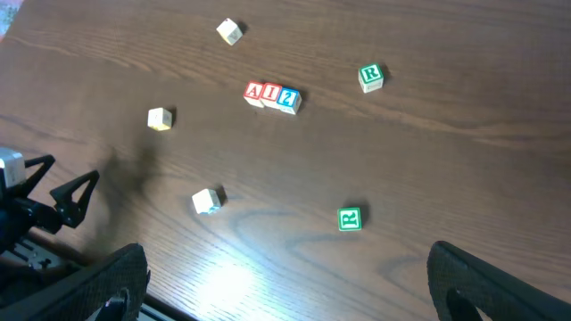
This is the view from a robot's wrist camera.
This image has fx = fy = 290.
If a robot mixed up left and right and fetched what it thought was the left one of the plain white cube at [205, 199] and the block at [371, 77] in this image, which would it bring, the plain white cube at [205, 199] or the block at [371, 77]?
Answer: The block.
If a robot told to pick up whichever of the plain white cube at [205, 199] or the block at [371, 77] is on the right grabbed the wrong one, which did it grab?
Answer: The plain white cube.
